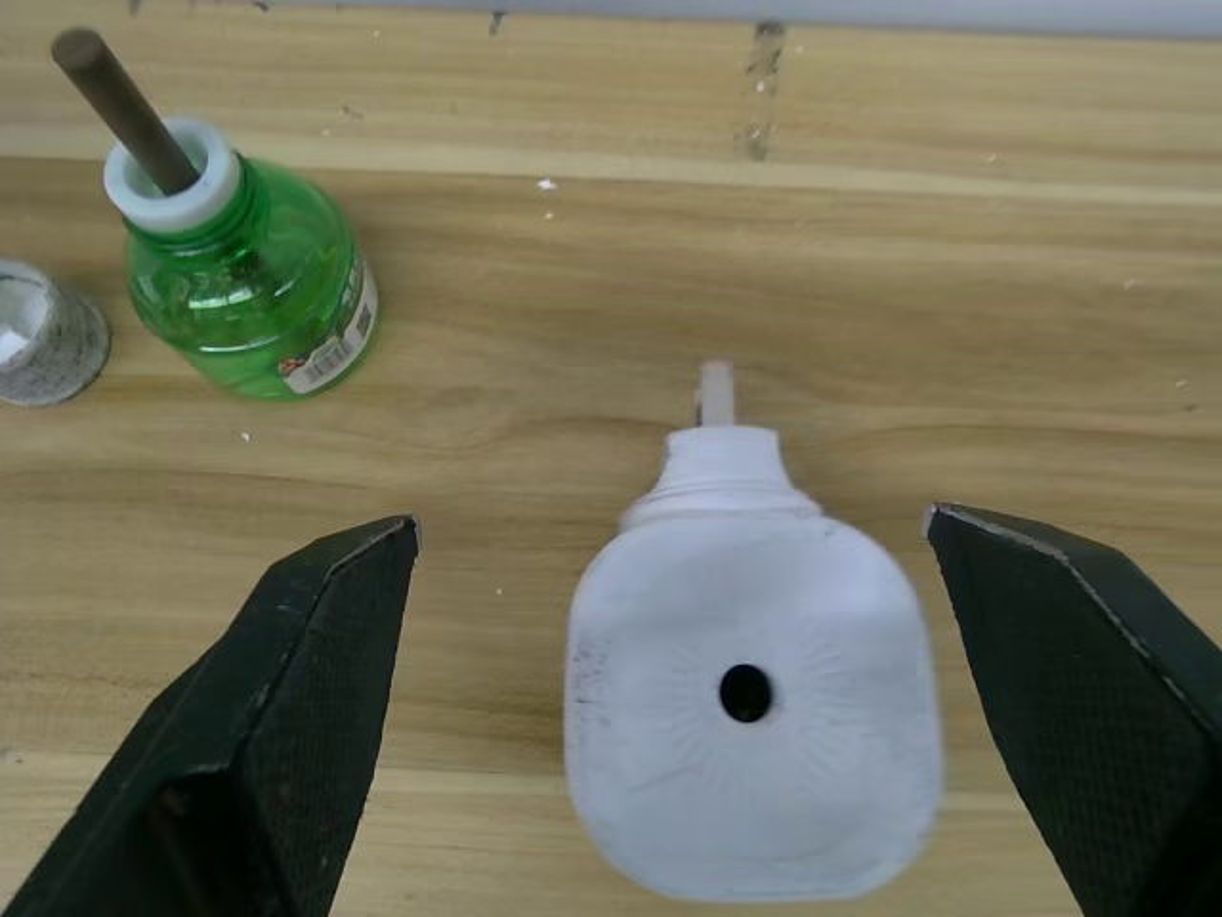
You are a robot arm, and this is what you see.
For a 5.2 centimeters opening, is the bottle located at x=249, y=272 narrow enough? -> yes
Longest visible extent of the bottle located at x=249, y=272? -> 5.9 centimeters
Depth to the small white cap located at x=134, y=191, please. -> 11.8 centimeters
